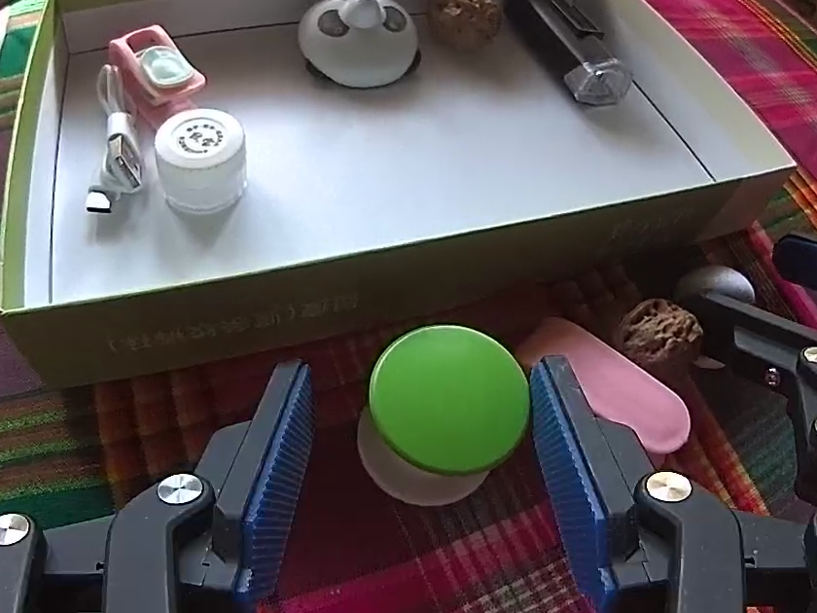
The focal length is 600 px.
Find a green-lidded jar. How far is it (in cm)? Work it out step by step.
Pixel: (448, 414)
Endpoints: (369, 398), (522, 435)
Size in the image = sqrt((522 - 369)**2 + (435 - 398)**2) = 157 px
Actual size ~ 3.0 cm
Distance from the camera = focal length * actual size / size in the image = 600 * 3.0 / 157 = 11.5 cm
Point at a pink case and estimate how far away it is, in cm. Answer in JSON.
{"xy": [622, 401], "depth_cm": 13.0}
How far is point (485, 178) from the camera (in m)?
0.199
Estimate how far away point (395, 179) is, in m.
0.191
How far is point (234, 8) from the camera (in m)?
0.219
